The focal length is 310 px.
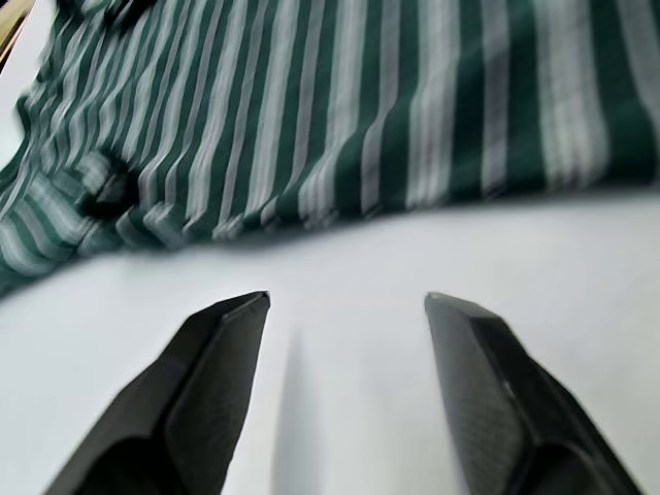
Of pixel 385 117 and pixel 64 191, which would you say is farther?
pixel 64 191

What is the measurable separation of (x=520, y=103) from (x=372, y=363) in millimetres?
102

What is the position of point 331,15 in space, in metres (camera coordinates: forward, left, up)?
(0.158, 0.003, 0.128)

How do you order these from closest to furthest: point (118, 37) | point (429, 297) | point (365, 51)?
point (429, 297) < point (365, 51) < point (118, 37)

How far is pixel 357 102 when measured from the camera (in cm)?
14.1

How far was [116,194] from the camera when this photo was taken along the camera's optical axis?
0.19 metres

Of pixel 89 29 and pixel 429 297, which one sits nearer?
pixel 429 297

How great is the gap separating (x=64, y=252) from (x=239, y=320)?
0.20 m

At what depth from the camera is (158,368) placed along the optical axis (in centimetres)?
6.0

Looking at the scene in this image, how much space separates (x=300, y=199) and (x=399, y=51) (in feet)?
0.25

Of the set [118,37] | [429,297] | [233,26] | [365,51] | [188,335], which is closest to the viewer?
[188,335]

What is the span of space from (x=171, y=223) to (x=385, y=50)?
0.14 m

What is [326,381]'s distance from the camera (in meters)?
0.11

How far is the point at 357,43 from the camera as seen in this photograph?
14.7 centimetres

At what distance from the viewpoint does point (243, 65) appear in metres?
0.18

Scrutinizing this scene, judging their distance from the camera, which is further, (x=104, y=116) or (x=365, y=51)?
(x=104, y=116)

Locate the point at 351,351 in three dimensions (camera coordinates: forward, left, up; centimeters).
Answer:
(11.3, -0.5, -3.0)

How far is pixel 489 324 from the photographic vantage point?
0.07m

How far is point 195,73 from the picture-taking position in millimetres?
203

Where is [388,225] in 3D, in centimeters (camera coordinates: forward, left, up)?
(12.4, -2.0, 1.7)

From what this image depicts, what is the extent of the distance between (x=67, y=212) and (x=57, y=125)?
12.5cm

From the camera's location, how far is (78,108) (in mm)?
263

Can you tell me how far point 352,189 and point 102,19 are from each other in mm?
351
